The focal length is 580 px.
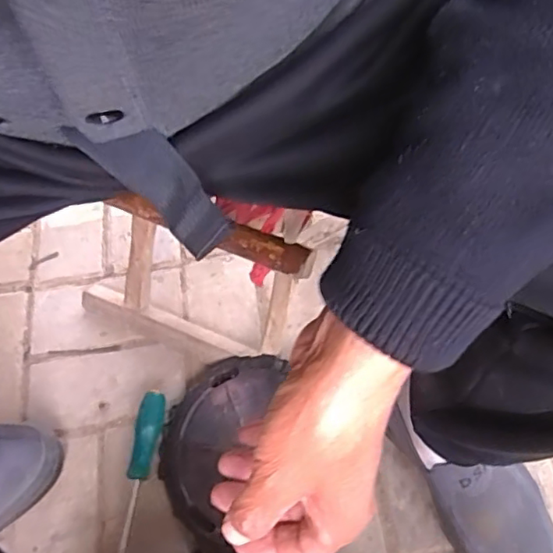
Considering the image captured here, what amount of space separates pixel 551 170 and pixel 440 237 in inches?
1.87

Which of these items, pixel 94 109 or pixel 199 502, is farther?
pixel 199 502

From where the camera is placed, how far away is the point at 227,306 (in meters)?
0.75

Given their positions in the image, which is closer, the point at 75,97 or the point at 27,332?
the point at 75,97

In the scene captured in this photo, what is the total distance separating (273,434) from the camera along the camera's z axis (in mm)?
249

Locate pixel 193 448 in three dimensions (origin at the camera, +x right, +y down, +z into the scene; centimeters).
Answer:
(-9.2, 19.2, 64.6)

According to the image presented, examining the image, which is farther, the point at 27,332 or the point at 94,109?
the point at 27,332

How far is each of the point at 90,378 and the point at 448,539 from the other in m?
0.45

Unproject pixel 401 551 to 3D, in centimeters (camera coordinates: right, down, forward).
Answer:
(13.2, 29.0, 59.9)

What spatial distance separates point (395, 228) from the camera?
232 millimetres

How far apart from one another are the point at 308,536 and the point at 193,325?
45.4cm

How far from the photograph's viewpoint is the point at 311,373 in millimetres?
244

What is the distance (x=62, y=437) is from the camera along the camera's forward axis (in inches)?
27.11

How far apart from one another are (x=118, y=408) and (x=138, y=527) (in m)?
0.14

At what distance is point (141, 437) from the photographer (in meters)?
0.65

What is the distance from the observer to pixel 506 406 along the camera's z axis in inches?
14.99

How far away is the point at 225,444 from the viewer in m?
0.63

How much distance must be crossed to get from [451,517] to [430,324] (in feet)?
1.40

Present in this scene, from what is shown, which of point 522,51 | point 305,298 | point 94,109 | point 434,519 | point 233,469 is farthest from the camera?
point 305,298

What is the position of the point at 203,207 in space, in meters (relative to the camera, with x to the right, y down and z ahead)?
(-0.044, -0.042, 0.354)

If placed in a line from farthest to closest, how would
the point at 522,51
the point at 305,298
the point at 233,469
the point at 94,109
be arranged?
the point at 305,298 → the point at 233,469 → the point at 94,109 → the point at 522,51

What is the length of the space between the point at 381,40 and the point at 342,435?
0.21m

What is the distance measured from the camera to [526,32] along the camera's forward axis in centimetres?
20.5
